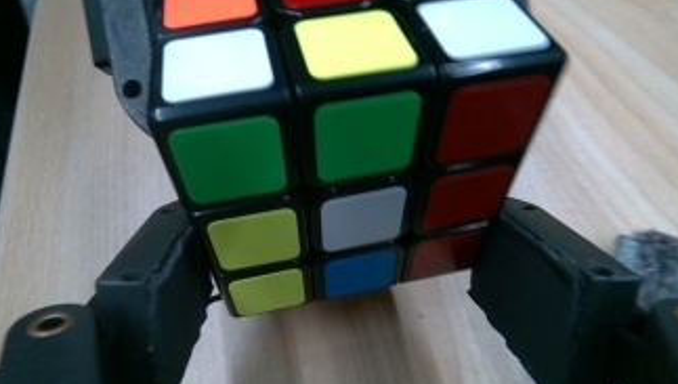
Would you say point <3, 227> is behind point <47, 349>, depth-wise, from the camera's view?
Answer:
yes
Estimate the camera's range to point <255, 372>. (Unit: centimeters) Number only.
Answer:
11.7
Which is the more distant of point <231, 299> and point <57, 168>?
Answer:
point <57, 168>
